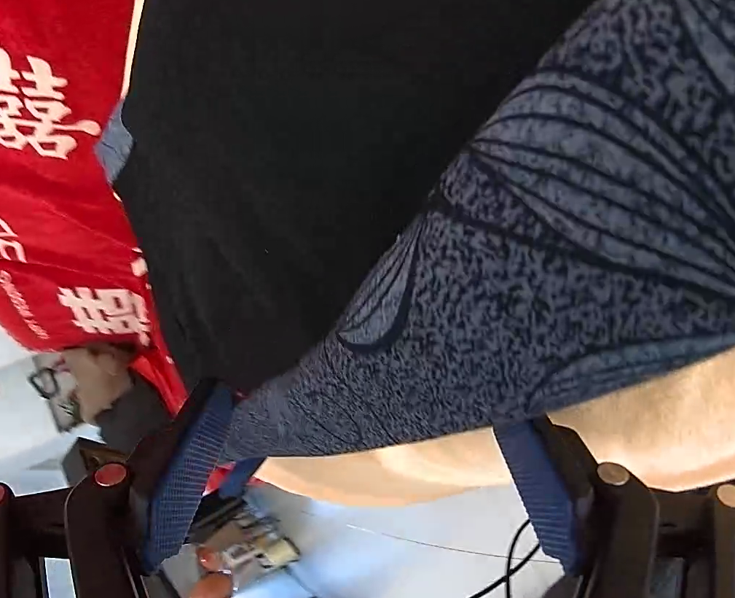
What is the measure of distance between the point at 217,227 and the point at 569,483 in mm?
179

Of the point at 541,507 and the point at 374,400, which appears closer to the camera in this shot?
the point at 541,507

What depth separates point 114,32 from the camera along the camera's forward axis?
0.375 metres

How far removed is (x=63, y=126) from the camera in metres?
0.464

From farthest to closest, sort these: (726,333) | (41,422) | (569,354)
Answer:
(41,422), (569,354), (726,333)

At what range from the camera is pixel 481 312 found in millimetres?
76

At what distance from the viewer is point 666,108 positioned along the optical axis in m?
0.037

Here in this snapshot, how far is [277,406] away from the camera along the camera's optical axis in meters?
0.199

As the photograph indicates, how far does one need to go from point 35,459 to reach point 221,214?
4.098 metres

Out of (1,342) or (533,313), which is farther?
(1,342)

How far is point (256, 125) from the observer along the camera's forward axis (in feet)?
0.496

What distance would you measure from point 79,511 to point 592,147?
0.327 ft

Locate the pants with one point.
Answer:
(370,25)

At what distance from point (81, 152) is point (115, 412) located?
3.570 ft

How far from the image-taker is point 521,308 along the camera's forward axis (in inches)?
2.71

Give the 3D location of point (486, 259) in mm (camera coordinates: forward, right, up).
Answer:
(69, 19, 6)

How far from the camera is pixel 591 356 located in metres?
0.063

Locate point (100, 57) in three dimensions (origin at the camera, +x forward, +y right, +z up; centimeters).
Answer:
(39.7, -31.3, 27.6)
